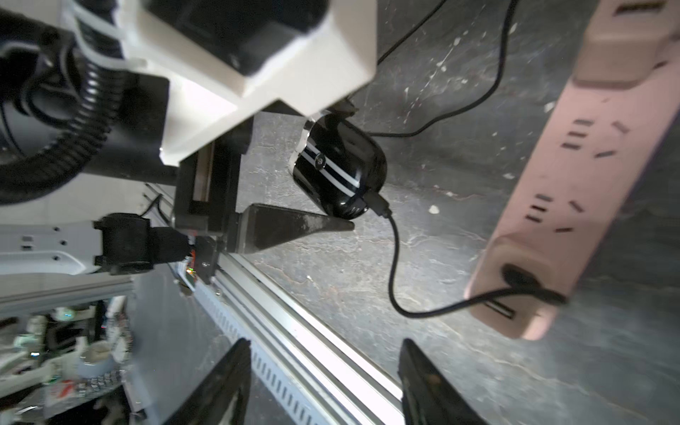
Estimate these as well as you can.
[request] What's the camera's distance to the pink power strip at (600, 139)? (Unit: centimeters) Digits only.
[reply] 13.1
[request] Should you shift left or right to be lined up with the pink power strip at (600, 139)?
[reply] right
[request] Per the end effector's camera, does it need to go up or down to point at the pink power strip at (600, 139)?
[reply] up
